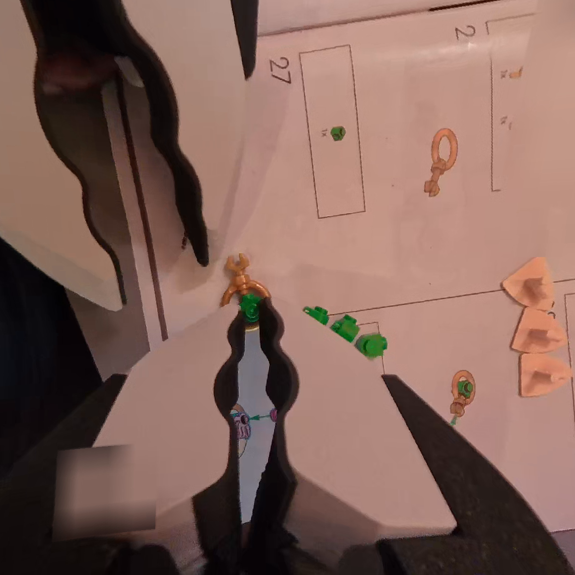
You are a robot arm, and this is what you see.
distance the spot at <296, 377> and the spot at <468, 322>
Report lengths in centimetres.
approximately 9.2 centimetres

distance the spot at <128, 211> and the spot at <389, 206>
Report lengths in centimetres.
approximately 9.5 centimetres

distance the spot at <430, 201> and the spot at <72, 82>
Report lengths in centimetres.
approximately 12.6 centimetres

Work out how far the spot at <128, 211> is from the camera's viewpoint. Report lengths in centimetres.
approximately 15.0 centimetres

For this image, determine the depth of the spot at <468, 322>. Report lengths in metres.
approximately 0.156 metres

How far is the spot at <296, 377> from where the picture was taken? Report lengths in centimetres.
approximately 9.2 centimetres

